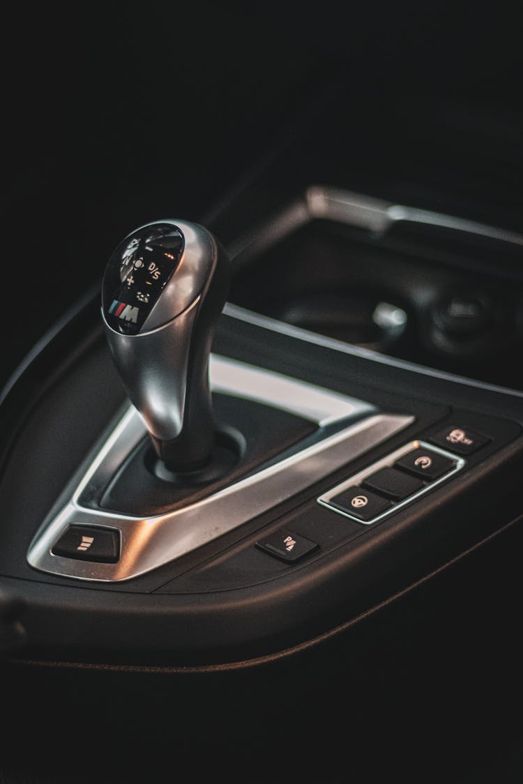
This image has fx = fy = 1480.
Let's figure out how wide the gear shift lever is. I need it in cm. 4.4
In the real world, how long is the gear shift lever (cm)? 10.0
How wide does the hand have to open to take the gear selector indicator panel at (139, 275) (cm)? 2.4
